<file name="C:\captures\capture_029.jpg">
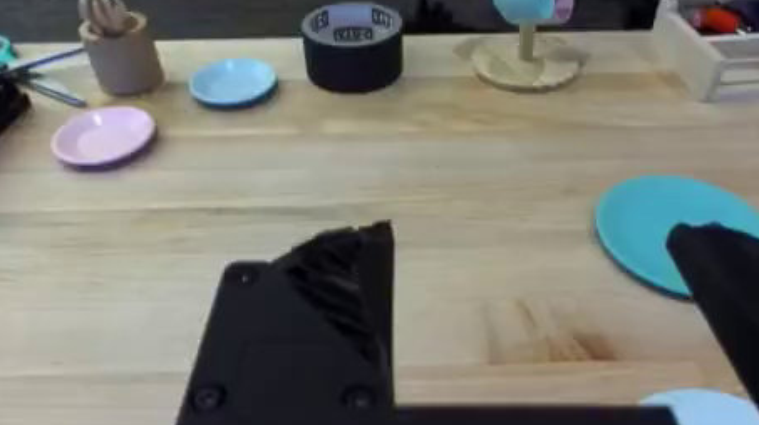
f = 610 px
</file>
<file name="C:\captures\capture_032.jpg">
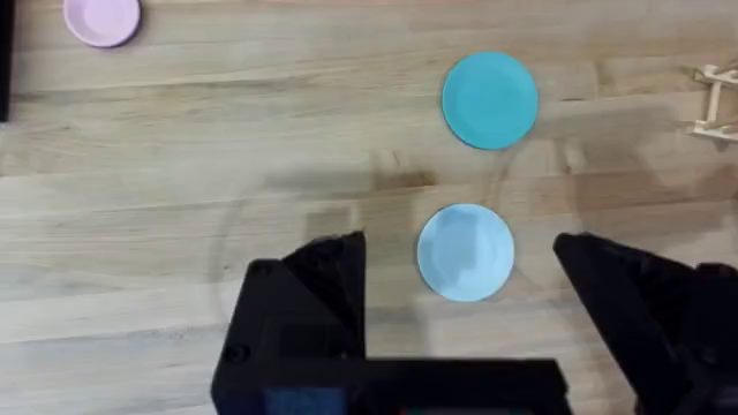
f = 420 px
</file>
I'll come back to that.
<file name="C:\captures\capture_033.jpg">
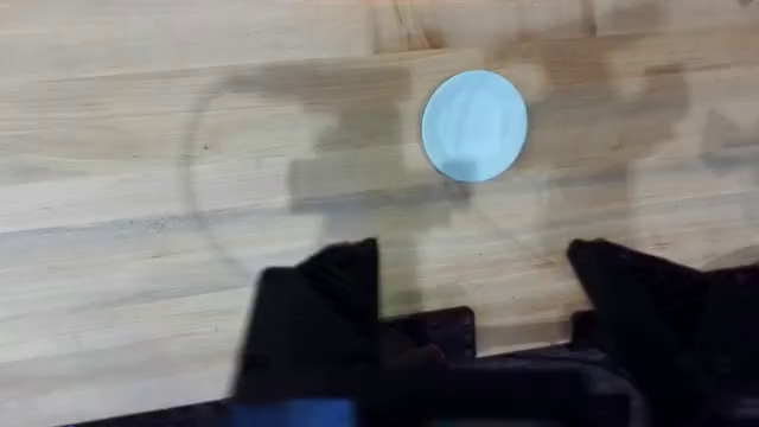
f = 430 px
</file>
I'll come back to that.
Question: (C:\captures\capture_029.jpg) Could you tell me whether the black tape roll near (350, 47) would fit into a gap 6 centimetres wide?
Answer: No.

